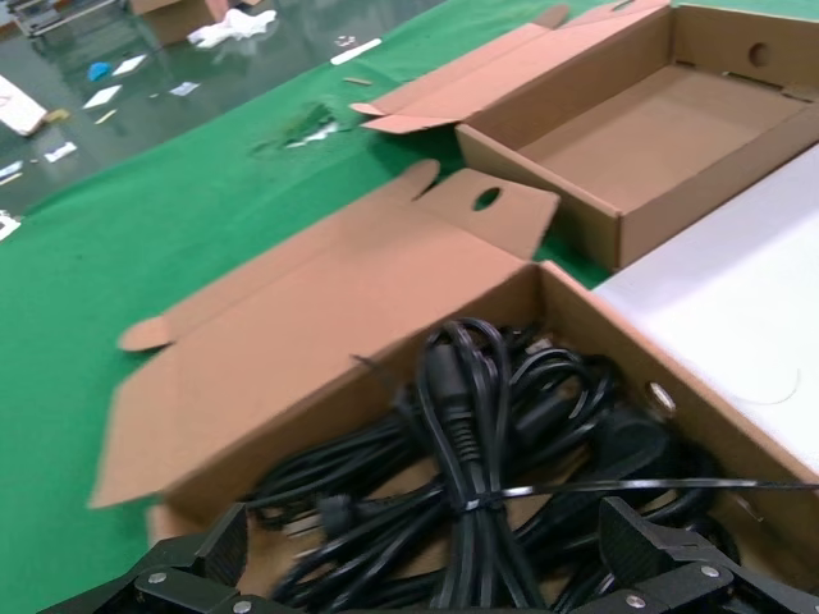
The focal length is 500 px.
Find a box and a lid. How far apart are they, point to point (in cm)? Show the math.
Box: at (646, 109), depth ~ 44.7 cm
Lid: at (407, 252), depth ~ 35.6 cm
Offset across the image ~ 25.6 cm
Depth offset = 44.7 - 35.6 = 9.1 cm
Straight-line distance = sqrt(offset across the image**2 + depth offset**2) = sqrt(25.6**2 + 9.1**2) = 27.2 cm
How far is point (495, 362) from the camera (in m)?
0.244
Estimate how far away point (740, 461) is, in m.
0.204
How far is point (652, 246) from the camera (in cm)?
33.0
